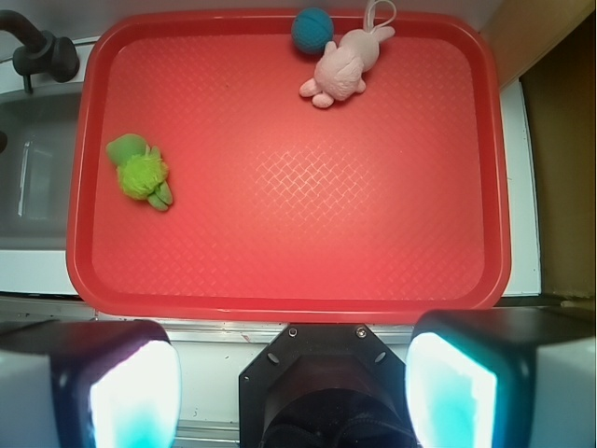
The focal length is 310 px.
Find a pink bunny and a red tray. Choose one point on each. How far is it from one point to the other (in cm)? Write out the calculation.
Pink bunny: at (342, 68), depth ≈ 28.5 cm
Red tray: at (281, 285), depth ≈ 29.7 cm
Gap across the image ≈ 21.3 cm
Depth gap = 29.7 − 28.5 = 1.2 cm
Distance = √(gap across the image² + depth gap²) = √(21.3² + 1.2²) = 21.3 cm
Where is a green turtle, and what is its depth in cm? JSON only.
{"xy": [141, 172], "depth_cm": 28.5}
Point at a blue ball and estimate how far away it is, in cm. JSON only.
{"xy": [312, 29], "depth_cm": 28.9}
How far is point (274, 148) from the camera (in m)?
0.310
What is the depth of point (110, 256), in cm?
30.5
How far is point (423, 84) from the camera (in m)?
0.313
